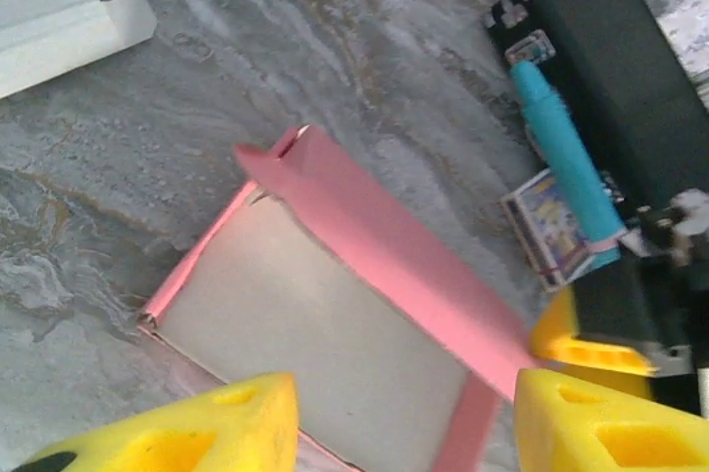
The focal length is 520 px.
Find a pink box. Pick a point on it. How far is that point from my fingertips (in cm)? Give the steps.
Where the fingertips would meet: at (404, 399), depth ≈ 9.3 cm
Pink box: at (315, 279), depth ≈ 30.9 cm
Forward = object depth − fingertip depth = 30.9 − 9.3 = 21.6 cm
Right of the fingertips ≈ -5.0 cm
Down from the fingertips ≈ 1.0 cm
Total distance = √(forward² + right² + down²) = √(21.6² + (-5.0)² + 1.0²) = 22.2 cm
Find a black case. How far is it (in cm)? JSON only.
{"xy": [580, 20], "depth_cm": 45.7}
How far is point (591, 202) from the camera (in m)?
0.443
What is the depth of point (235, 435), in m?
0.067
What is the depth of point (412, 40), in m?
0.419
